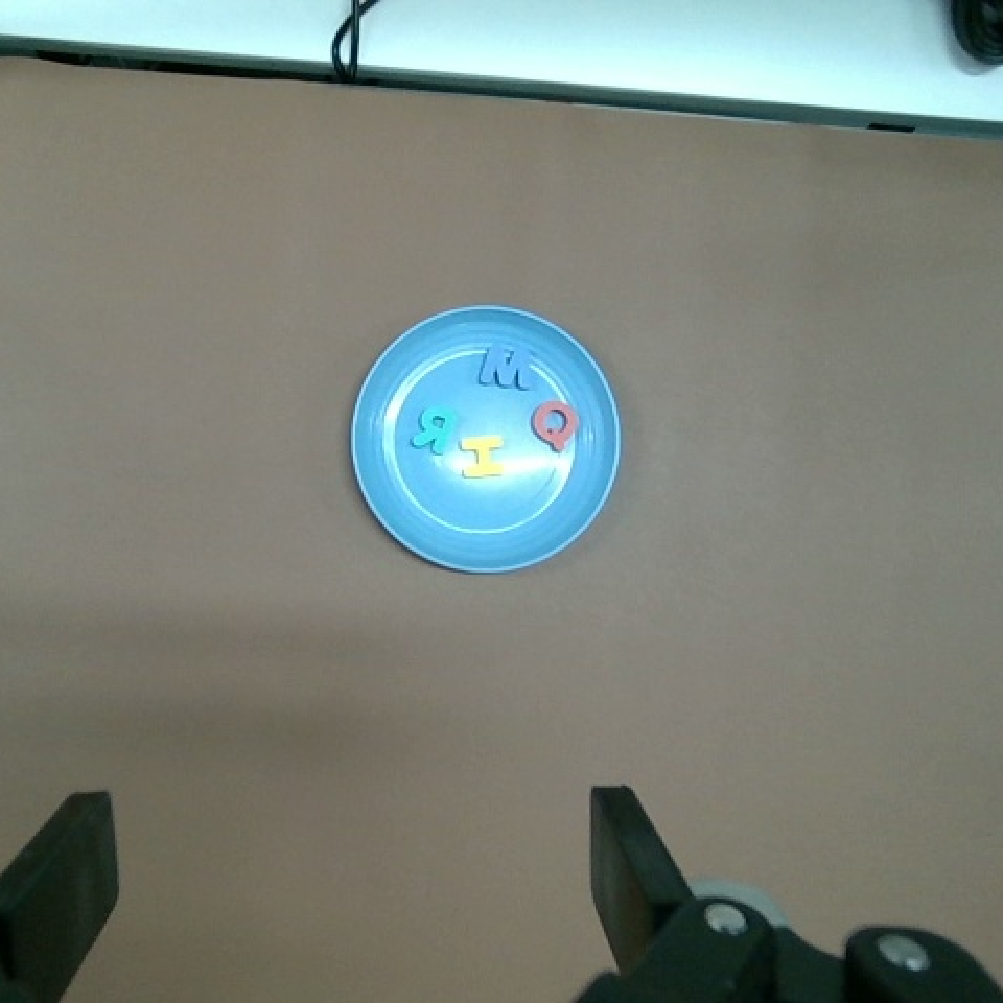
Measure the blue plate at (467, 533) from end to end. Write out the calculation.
Physical size ≈ 19.8 cm
Edge pixels: (350, 438), (621, 438)
Size in pixels = 621 − 350 = 271 px
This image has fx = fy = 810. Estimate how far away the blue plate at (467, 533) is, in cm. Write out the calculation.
Depth = focal length × physical size ÷ size in pixels = 810 × 19.8 ÷ 271 = 59.2 cm
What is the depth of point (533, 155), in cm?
62.1
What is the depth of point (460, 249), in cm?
62.0
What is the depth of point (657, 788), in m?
0.600
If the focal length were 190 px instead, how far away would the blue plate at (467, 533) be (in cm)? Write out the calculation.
Depth = focal length × physical size ÷ size in pixels = 190 × 19.8 ÷ 271 = 13.9 cm
